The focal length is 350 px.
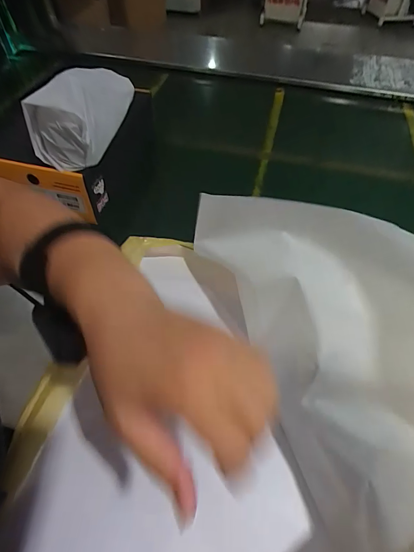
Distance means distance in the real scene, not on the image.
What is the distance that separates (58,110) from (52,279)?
35.7 centimetres

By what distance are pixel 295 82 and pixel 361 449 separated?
3.354 ft

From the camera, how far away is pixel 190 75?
3.512ft

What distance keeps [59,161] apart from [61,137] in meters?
0.047

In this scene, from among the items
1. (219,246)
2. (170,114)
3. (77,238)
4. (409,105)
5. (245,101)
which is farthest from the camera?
(170,114)

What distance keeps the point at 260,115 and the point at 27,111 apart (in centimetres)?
85.2

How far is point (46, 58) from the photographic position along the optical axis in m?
1.171

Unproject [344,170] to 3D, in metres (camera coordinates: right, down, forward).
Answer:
(0.312, -0.239, 0.790)

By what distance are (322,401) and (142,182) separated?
70.2cm

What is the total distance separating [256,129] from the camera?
122.6 centimetres

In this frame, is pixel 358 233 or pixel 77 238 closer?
pixel 77 238

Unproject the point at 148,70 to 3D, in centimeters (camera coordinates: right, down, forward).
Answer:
(-18.6, -65.3, 110.4)

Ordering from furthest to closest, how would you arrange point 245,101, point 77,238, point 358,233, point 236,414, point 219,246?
1. point 245,101
2. point 219,246
3. point 358,233
4. point 77,238
5. point 236,414

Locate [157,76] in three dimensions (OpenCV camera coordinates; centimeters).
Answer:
(-16.0, -64.2, 111.8)

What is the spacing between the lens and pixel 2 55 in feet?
3.475

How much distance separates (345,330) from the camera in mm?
282

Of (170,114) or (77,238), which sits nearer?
(77,238)

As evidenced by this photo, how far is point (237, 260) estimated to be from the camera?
38.3 cm

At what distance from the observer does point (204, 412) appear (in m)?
0.168

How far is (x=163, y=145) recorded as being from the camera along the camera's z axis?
0.835 meters

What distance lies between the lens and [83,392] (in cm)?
36.2

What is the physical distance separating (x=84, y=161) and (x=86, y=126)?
0.070m

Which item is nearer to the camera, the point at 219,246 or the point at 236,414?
the point at 236,414
